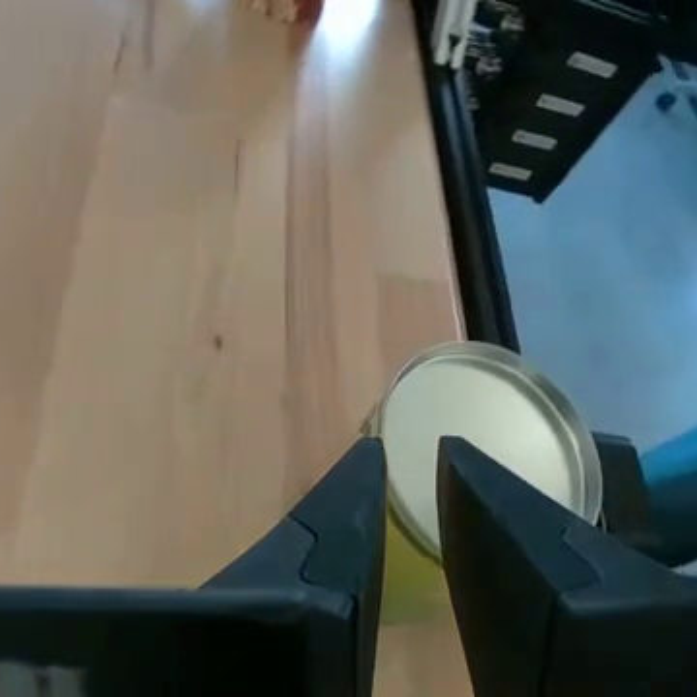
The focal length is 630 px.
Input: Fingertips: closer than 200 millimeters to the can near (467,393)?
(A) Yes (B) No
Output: (A)
